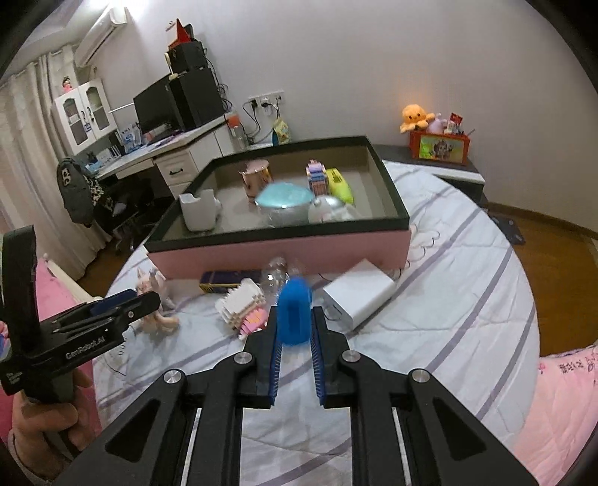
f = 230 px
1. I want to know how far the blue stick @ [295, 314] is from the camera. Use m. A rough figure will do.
around 0.11 metres
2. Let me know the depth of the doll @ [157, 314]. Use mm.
around 193 millimetres
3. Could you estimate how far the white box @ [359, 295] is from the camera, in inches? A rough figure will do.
around 7 inches
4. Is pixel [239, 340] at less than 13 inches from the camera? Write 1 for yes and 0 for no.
1
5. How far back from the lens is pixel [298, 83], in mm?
around 1082 millimetres
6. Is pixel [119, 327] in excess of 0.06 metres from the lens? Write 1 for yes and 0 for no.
1
